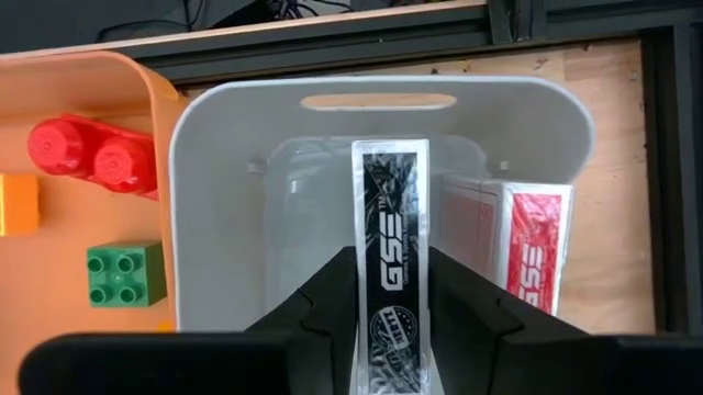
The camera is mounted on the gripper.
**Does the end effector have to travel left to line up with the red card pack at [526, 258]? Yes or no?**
no

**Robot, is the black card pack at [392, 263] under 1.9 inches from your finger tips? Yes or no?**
yes

